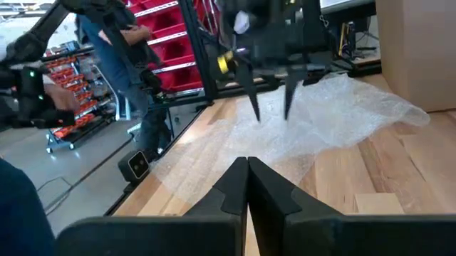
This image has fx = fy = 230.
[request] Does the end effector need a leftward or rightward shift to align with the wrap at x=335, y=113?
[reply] Right
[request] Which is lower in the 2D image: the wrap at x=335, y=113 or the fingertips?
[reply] The fingertips
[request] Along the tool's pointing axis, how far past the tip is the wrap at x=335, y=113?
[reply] 0.369 meters
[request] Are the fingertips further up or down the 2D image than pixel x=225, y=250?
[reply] Up
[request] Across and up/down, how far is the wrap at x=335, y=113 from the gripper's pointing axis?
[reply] Right 0.213 meters / down 0.083 meters
